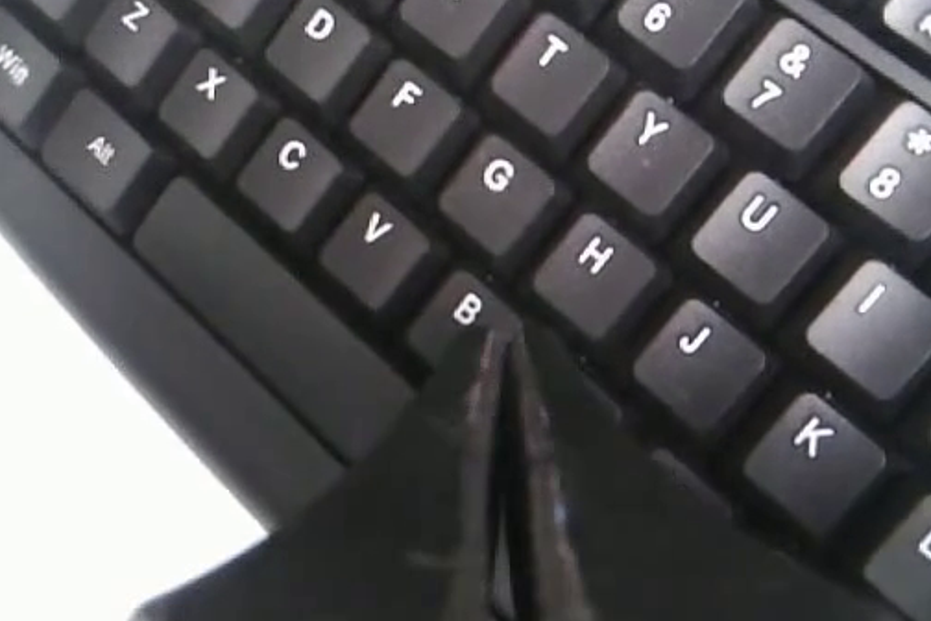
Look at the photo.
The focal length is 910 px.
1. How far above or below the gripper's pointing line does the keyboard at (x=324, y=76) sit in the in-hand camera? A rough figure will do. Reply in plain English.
4 cm up relative to the gripper axis.
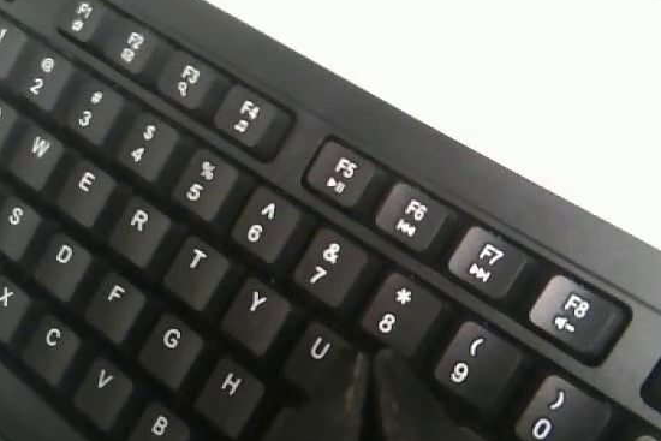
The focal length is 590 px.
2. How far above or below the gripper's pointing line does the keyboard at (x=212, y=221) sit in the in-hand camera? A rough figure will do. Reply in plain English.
3 cm up relative to the gripper axis.
